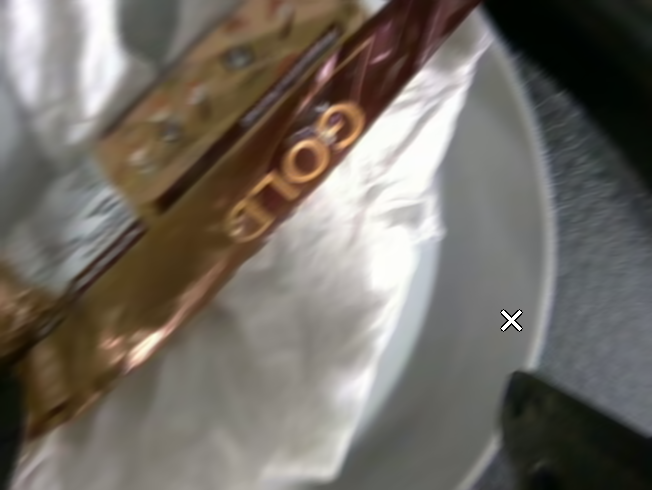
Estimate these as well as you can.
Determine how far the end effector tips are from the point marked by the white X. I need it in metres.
About 0.073 m
